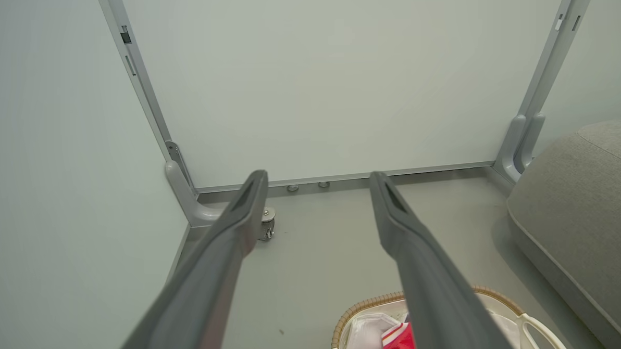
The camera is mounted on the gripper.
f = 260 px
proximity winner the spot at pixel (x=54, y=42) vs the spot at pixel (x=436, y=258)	spot at pixel (x=436, y=258)
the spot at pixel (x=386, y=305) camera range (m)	0.40
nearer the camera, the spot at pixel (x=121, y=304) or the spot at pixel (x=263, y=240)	spot at pixel (x=121, y=304)
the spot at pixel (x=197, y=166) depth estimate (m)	0.69
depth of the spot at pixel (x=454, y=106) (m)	0.67
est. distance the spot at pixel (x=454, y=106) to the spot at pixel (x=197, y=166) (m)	0.71
